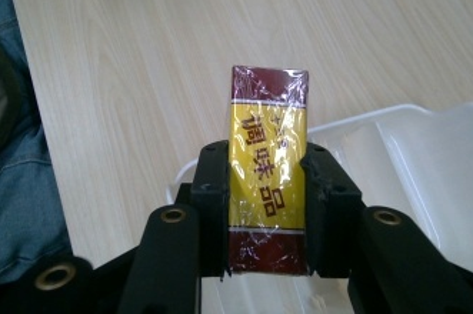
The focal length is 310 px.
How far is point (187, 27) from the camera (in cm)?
32.6
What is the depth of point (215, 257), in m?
0.077
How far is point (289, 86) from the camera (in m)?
0.100
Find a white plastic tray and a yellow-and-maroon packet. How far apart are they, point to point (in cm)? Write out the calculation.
White plastic tray: at (426, 160), depth ≈ 28.4 cm
Yellow-and-maroon packet: at (267, 132), depth ≈ 9.5 cm
Offset across the image ≈ 17.0 cm
Depth offset = 28.4 - 9.5 = 18.9 cm
Distance = √(offset across the image² + depth offset²) = √(17.0² + 18.9²) = 25.4 cm
